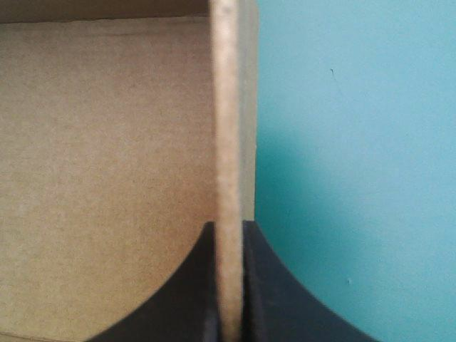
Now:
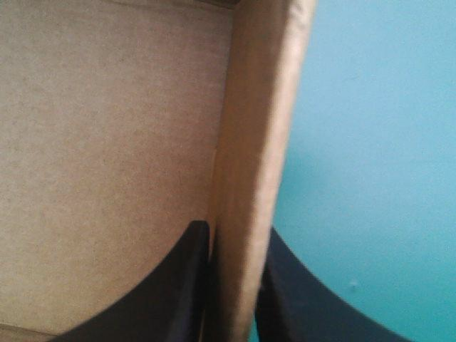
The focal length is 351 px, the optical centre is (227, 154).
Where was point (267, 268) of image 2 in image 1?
on the gripper
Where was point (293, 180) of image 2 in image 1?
[307, 208]
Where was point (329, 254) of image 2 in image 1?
[336, 255]
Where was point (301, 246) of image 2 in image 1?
[317, 250]
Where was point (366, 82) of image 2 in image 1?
[341, 149]
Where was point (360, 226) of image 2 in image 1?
[353, 236]
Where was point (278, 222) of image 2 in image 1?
[301, 235]
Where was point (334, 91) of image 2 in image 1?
[323, 155]
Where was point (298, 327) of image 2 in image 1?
on the gripper
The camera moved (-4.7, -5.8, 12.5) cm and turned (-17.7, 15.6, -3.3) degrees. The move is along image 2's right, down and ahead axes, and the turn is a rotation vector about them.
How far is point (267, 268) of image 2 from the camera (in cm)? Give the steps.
In image 1: it moves with the camera, so can't triangulate
Depth ~ 8.9 cm
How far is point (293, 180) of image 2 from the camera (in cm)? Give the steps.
In image 1: (307, 208)
Lens distortion: small
With the camera's turn undone = (307, 208) rotated by (17.7, -15.6, 3.3) degrees = (209, 100)
Disparity in x = 209 - 293 = -84 px
Pixels from centre = 209 - 227 = -18 px
Depth = (focal length * move right - pixels from centre * move ahead) / disparity = (351 * (-4.7) - (-18) * 12.5) / (-84) = (-1649.7 - (-225)) / (-84) = -1424.7 / (-84) = 17.0 cm
